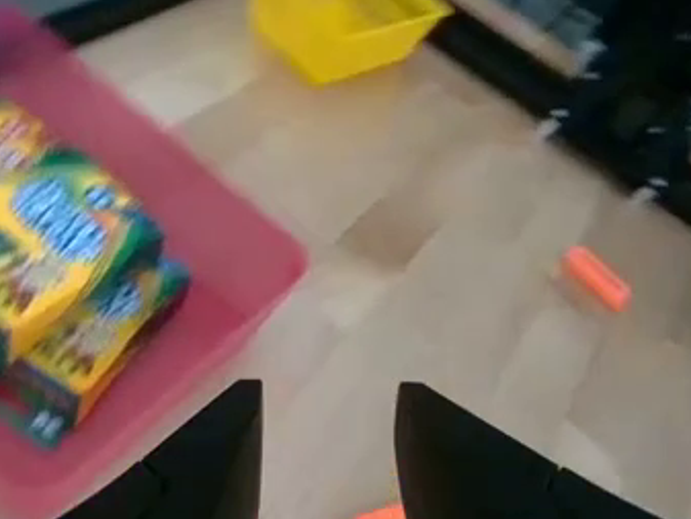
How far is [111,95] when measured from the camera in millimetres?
365

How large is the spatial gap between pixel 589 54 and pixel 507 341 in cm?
44.9

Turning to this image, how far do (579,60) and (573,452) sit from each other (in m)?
0.496

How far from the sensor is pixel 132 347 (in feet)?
1.075

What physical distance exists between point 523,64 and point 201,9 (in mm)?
324

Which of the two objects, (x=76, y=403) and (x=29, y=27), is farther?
(x=29, y=27)

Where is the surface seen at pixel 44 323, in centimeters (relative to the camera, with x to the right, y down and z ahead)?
(-13.6, 2.9, 28.5)

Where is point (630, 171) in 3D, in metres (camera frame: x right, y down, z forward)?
(0.256, -0.079, 0.643)

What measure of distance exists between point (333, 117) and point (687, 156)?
0.351 metres

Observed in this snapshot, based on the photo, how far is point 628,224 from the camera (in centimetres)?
61.5

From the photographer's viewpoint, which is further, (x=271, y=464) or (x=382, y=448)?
(x=382, y=448)

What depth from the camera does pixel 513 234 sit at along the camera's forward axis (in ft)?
1.771

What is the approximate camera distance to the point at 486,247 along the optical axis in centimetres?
51.8

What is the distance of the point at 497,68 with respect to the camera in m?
0.674

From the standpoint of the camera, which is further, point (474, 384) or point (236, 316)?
point (474, 384)

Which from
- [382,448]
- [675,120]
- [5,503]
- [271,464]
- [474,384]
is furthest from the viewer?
[675,120]

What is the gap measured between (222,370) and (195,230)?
0.271ft

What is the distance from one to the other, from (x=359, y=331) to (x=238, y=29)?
30.5cm

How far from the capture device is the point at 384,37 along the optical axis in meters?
0.568

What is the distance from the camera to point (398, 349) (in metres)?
0.420

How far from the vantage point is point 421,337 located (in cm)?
43.3

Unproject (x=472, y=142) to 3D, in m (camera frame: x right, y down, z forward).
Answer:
(0.108, -0.101, 0.601)

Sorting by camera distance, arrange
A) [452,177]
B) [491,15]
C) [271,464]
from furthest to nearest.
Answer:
[491,15] > [452,177] > [271,464]
